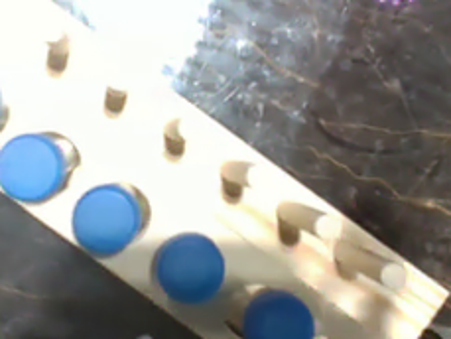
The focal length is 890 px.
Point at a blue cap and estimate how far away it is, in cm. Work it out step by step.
Pixel: (188, 255)
Endpoints: (154, 268), (223, 268)
Apparent size = 223 - 154 = 69 px
True size ≈ 2.1 cm
Depth = focal length × true size / apparent size = 890 × 2.1 / 69 = 27.1 cm
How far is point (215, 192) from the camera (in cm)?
36.4
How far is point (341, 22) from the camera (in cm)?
37.6
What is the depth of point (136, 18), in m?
0.375
